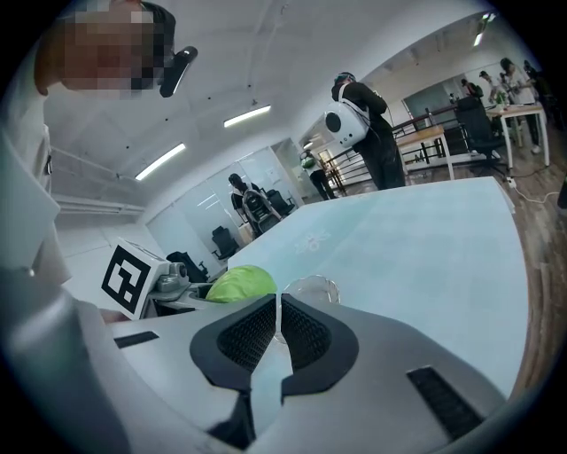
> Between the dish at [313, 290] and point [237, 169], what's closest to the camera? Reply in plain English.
Between the dish at [313, 290] and point [237, 169], the one closer to the camera is the dish at [313, 290].
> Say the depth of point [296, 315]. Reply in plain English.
The depth of point [296, 315] is 0.08 m.
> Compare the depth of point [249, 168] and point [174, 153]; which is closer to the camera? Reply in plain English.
Of point [249, 168] and point [174, 153], the one in front from the camera's view is point [174, 153].
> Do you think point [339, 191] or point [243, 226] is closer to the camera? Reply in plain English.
Between point [339, 191] and point [243, 226], the lens is nearest to point [243, 226].
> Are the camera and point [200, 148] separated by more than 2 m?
Yes
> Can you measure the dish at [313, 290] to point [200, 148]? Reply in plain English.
A string stretched from the dish at [313, 290] to point [200, 148] would measure 3.91 m.
